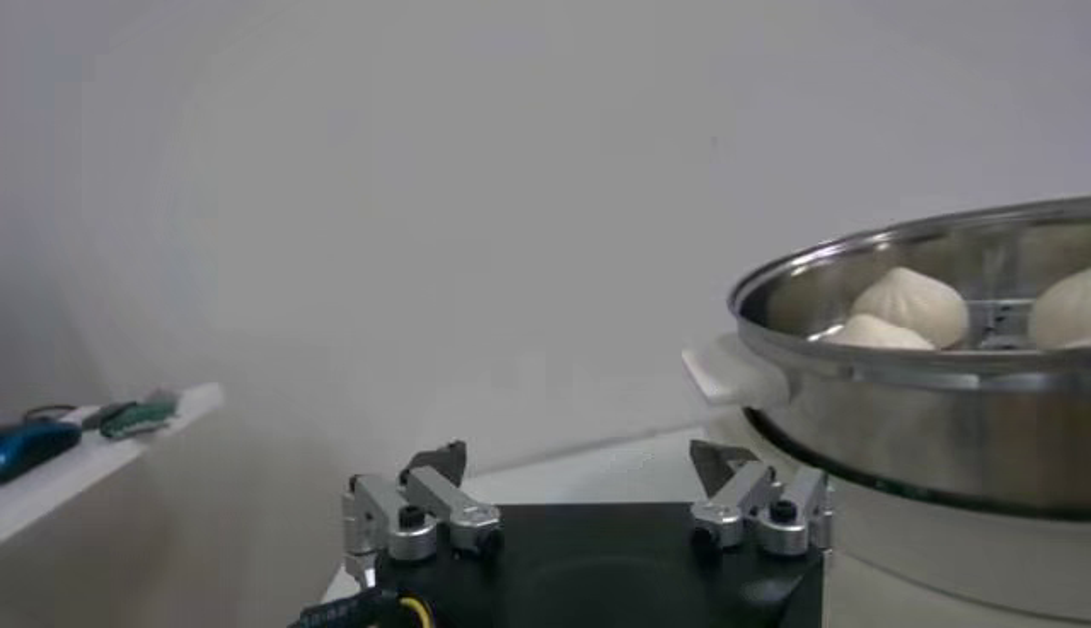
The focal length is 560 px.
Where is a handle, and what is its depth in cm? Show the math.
Pixel: (737, 379)
Opposite edges: (699, 392), (768, 363)
Apparent span = √((768 − 699)² + (392 − 363)²) = 75 px
Actual span ≈ 4.1 cm
Distance from the camera = focal length × actual span ÷ apparent span = 560 × 4.1 ÷ 75 = 30.6 cm
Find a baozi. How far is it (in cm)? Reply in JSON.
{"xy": [911, 299], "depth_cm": 38.8}
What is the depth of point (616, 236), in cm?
63.3
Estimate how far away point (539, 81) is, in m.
0.594
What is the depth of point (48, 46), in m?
0.599
